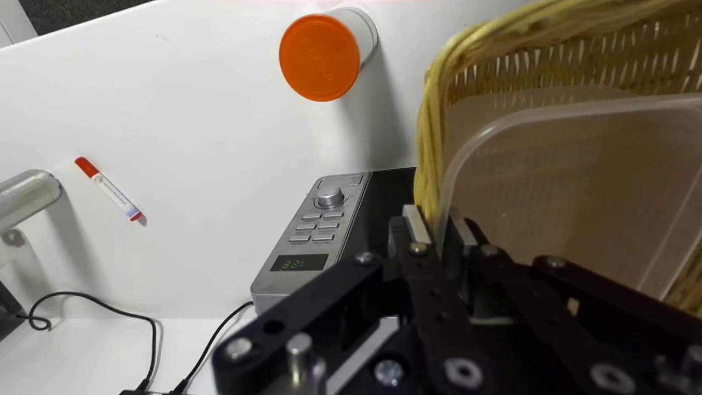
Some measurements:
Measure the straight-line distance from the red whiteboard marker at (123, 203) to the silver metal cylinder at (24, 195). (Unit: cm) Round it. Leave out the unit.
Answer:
16
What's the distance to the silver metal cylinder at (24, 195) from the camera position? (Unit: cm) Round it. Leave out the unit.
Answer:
64
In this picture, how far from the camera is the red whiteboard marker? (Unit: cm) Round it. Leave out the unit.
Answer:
66
